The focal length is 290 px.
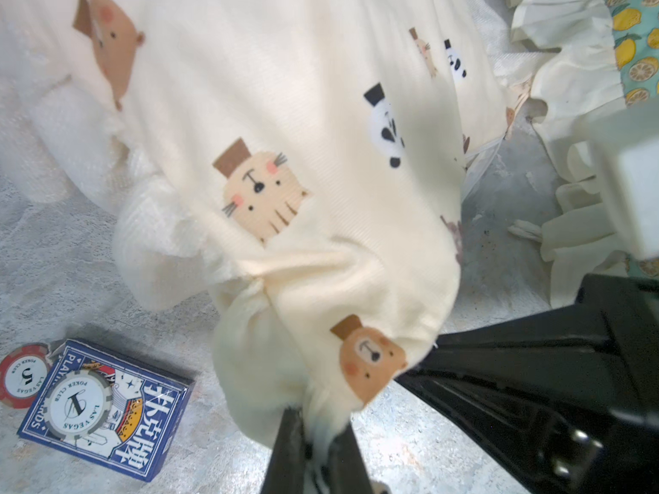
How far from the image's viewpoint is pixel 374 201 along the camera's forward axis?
132 millimetres

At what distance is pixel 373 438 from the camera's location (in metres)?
0.232

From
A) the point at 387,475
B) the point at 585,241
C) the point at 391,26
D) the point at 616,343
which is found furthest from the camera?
the point at 585,241

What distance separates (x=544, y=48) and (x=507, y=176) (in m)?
0.145

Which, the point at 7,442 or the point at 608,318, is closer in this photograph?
the point at 608,318

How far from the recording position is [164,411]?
18.9 centimetres

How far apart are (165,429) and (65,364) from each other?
0.260ft

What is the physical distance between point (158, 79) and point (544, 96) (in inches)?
15.10

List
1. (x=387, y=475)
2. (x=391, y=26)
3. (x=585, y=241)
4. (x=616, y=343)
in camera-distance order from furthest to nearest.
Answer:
(x=585, y=241) → (x=387, y=475) → (x=391, y=26) → (x=616, y=343)

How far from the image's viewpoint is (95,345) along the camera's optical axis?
0.197 m

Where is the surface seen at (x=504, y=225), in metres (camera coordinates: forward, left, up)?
(0.301, -0.175, 0.020)

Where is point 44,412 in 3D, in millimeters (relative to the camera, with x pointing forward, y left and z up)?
(171, 183, -100)

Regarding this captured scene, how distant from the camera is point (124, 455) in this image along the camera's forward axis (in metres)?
0.178

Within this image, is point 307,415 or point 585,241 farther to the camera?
point 585,241

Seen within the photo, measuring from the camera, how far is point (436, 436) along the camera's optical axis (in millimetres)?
242

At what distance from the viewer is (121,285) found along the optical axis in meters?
0.214

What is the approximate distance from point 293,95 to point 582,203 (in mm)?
343

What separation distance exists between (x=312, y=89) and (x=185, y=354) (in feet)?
0.651

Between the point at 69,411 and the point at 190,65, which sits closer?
the point at 190,65

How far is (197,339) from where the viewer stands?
21.9cm

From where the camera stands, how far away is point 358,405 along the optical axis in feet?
0.286

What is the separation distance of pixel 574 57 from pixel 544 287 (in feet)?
0.766

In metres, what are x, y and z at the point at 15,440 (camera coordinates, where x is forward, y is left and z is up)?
(0.181, 0.216, -0.124)
